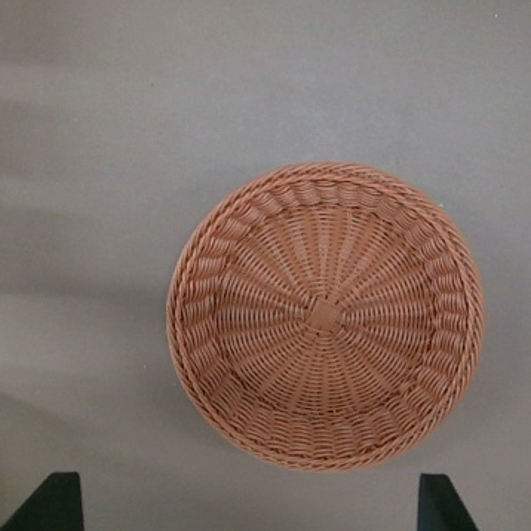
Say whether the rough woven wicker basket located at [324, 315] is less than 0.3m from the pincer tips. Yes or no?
no
